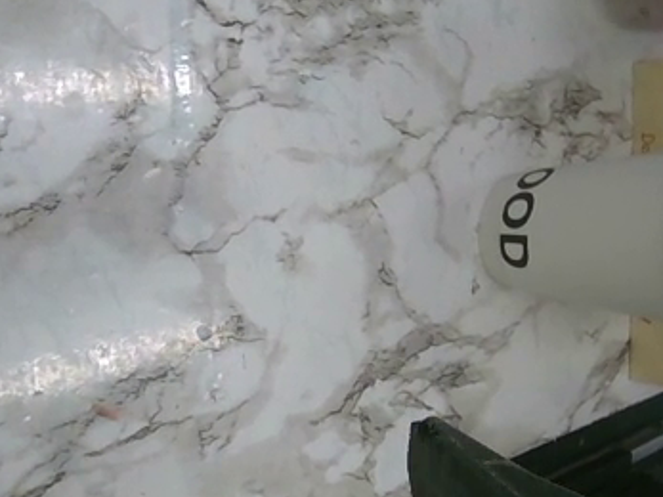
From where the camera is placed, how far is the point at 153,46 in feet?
0.923

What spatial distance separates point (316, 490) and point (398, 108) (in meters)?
0.185

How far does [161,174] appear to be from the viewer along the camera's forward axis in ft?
0.937

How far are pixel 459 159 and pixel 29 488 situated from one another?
0.263 metres

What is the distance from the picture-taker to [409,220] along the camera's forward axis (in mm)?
381

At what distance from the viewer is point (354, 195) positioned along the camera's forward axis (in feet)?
1.163

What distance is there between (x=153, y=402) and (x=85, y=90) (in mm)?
120

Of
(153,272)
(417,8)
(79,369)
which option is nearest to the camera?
(79,369)

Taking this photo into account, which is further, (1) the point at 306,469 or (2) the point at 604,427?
(2) the point at 604,427

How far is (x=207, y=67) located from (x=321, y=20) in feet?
0.208

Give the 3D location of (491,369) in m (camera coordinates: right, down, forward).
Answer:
(0.090, 0.069, 0.435)

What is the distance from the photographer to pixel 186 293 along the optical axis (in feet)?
0.969

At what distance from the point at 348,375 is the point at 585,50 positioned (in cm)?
24.8

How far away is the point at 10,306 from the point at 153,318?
58 mm

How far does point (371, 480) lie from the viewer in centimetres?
37.5

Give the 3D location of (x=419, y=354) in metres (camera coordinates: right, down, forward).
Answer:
(0.044, 0.055, 0.392)

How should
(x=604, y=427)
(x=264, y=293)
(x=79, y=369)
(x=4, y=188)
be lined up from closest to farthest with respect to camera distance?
(x=4, y=188)
(x=79, y=369)
(x=264, y=293)
(x=604, y=427)

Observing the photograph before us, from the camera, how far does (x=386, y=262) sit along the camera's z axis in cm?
37.1

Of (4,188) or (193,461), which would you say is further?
(193,461)

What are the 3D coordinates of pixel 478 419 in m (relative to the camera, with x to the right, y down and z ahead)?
(0.082, 0.097, 0.430)

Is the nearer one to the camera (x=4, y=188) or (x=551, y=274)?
(x=4, y=188)

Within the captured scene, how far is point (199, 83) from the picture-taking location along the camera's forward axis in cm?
29.5

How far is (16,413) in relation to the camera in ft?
0.818
